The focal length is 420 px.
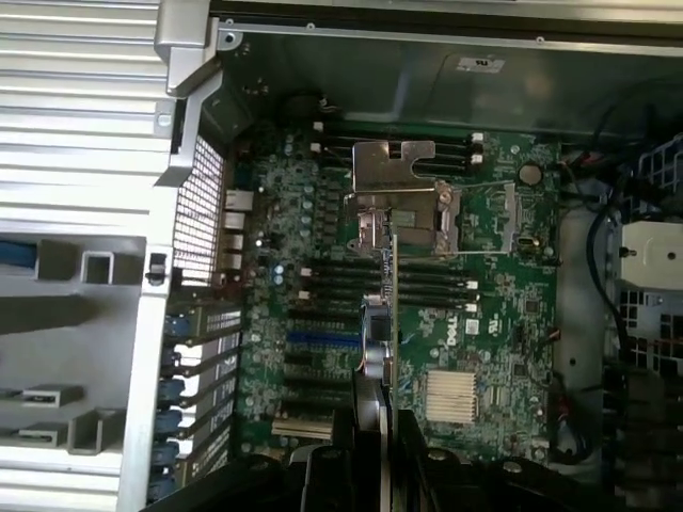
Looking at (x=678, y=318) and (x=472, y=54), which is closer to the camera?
(x=472, y=54)

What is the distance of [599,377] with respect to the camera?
381mm

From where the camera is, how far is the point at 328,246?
1.294 ft

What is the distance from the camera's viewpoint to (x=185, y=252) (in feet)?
0.918

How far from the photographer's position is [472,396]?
0.378 meters

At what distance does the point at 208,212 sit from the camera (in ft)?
1.083

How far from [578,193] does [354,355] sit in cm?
26.0

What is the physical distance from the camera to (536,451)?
1.231ft

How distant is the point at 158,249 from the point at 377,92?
0.709 ft

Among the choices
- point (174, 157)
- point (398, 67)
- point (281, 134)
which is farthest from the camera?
point (281, 134)

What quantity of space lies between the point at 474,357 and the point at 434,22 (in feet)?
0.903

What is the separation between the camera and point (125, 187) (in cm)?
42.5

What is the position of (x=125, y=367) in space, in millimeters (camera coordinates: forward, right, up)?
(404, -208, -103)

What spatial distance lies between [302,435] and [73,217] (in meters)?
0.317

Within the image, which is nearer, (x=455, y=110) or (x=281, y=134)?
(x=455, y=110)

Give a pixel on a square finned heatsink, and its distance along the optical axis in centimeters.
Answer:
(456, 397), 37.6 centimeters

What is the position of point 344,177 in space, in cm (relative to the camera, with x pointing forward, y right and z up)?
(40.0, 0.3, 7.9)

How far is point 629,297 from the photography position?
1.183 ft
